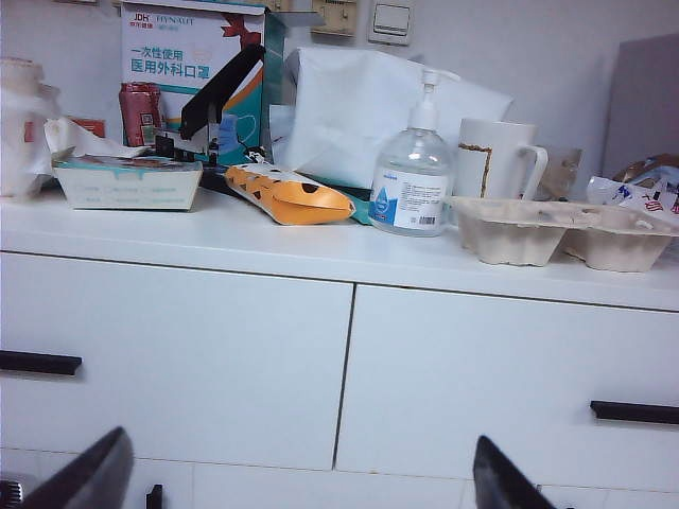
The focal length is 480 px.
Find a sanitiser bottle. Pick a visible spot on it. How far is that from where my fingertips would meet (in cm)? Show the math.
Where the fingertips would meet: at (300, 440), depth ≈ 9.6 cm
Sanitiser bottle: at (412, 179), depth ≈ 48.3 cm
Ahead = object depth − fingertip depth = 48.3 − 9.6 = 38.7 cm
Right of the fingertips ≈ 7.6 cm
Down from the fingertips ≈ -11.1 cm
Total distance = √(ahead² + right² + down²) = √(38.7² + 7.6² + (-11.1)²) = 41.0 cm
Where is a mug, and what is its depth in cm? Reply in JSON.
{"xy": [497, 160], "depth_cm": 53.2}
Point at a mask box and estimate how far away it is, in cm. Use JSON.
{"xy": [186, 53], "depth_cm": 78.9}
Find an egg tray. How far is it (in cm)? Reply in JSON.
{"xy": [557, 228], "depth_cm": 42.3}
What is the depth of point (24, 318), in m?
0.413
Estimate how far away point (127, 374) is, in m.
0.425
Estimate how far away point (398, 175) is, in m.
0.486
